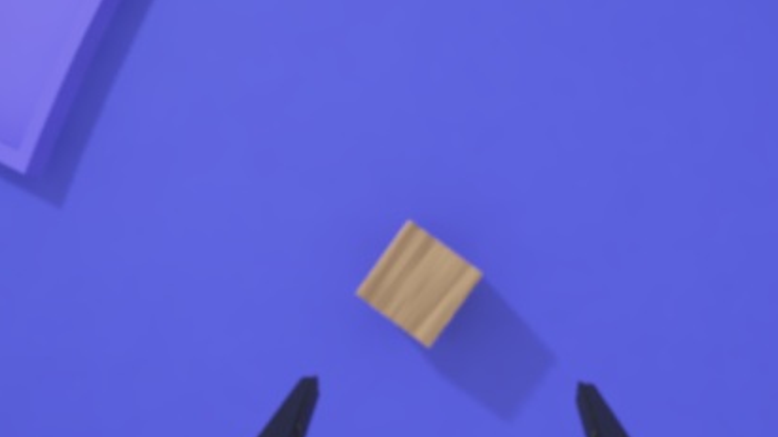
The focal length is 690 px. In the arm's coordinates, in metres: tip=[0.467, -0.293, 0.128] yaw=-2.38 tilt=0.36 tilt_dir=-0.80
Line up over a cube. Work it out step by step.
Cube: pixel (419, 284)
Spot straight below the gripper: (449, 347)
Error right in the image: about -0.008 m
Error up in the image: about 0.022 m
Image right, in the arm's axes = (cos(yaw), sin(yaw)) = (cos(-2.38), sin(-2.38)) = (-0.724, -0.690)
Image up, in the arm's axes = (-sin(yaw), cos(yaw)) = (0.690, -0.724)
Move = error right * image right + error up * image up = -0.008 * (-0.724, -0.690) + 0.022 * (0.690, -0.724) = (0.021, -0.010) m
Goal = tip + move = (0.467, -0.293) + (0.021, -0.010) = (0.488, -0.303) m
Distance to move = sqrt(0.021^2 + (-0.010)^2) = 0.023 m
Lined up before moving (within 0.02 m)? 0.023 >= 0.02, so no
